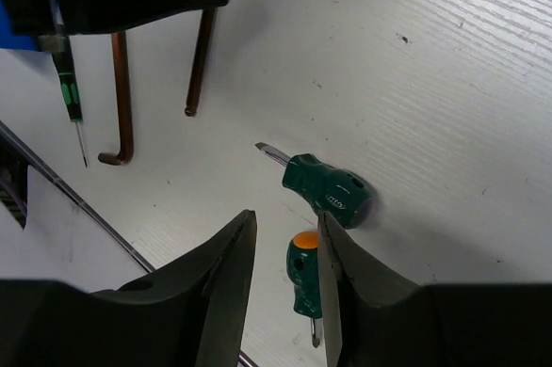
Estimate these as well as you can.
Operator: Sliding the hex key near (124, 115) straight sideways in the image until it meets the stubby green screwdriver near (332, 190), which direction would it travel: left or right?
Robot: right
Operator: After trading the spots of the hex key near (124, 115) and the stubby green screwdriver near (332, 190), which way would the hex key near (124, 115) have moved in the picture, right or left?
Robot: right
Operator: Using a heat-style depth colormap where near is light and far is dark, would the stubby green screwdriver near (332, 190) or the hex key near (124, 115) be the darker patch? Answer the stubby green screwdriver near (332, 190) or the hex key near (124, 115).
Robot: the hex key
